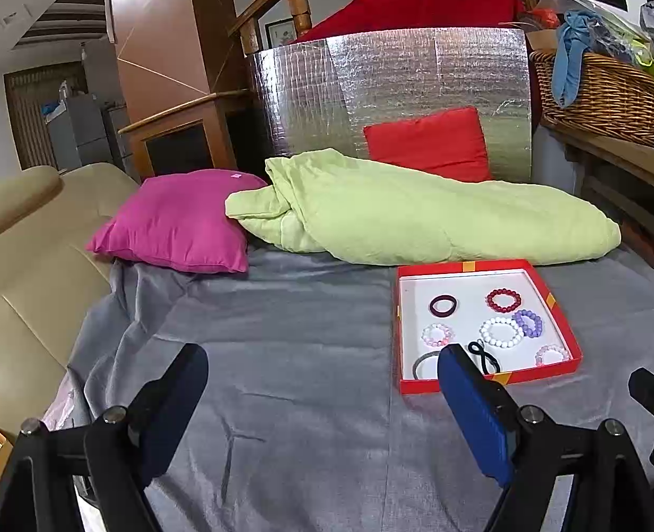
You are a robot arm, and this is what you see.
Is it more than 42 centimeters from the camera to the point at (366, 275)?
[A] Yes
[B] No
A
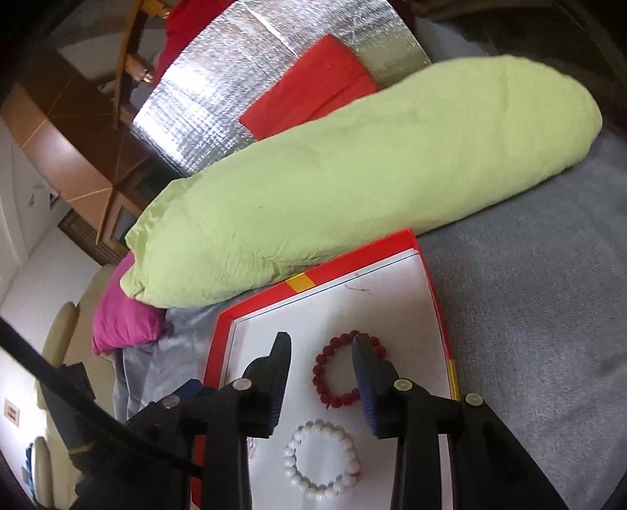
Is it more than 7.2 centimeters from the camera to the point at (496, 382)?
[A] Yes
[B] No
A
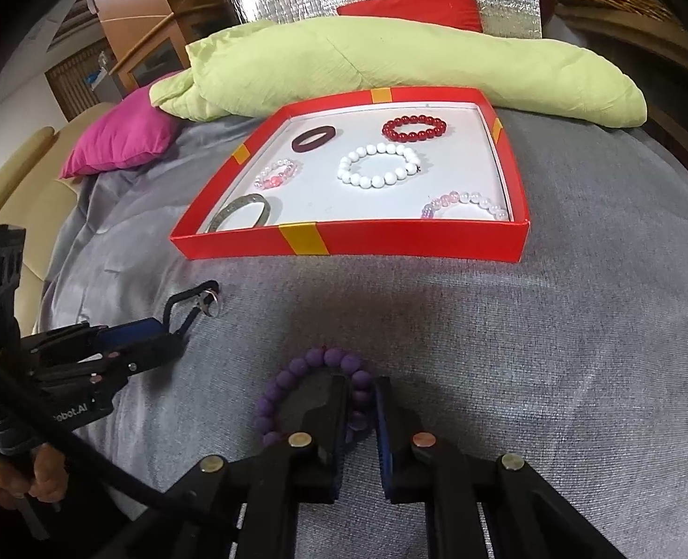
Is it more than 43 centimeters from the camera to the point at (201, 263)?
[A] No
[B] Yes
A
